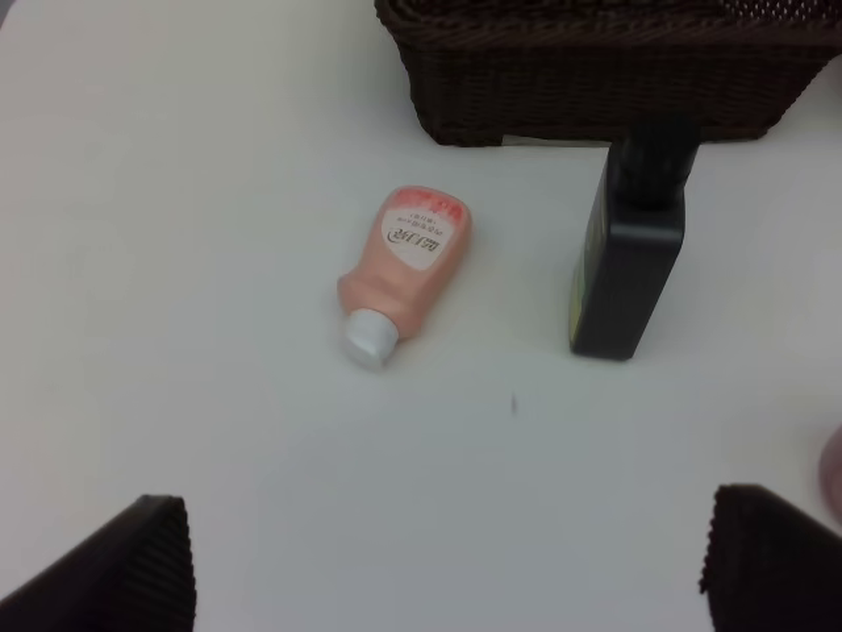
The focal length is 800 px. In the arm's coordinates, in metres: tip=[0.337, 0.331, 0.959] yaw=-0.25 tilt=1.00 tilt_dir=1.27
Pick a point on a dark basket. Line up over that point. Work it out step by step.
Dark basket: pixel (536, 69)
Spot straight below the gripper: below the picture
Gap right in the picture ≈ 0.078 m
Gap up in the picture ≈ 0.340 m
Picture right, in the arm's axes = (cos(yaw), sin(yaw)) = (cos(-0.25), sin(-0.25)) = (0.969, -0.247)
Picture up, in the arm's axes = (-sin(yaw), cos(yaw)) = (0.247, 0.969)
Move = gap right × picture right + gap up × picture up = 0.078 × (0.969, -0.247) + 0.340 × (0.247, 0.969) = (0.160, 0.310) m
New position = tip + move = (0.337, 0.331) + (0.160, 0.310) = (0.497, 0.641) m
Distance to move = √(0.160² + 0.310²) = 0.349 m
Lined up already (within 0.02 m)? 0.349 ≥ 0.02, so no
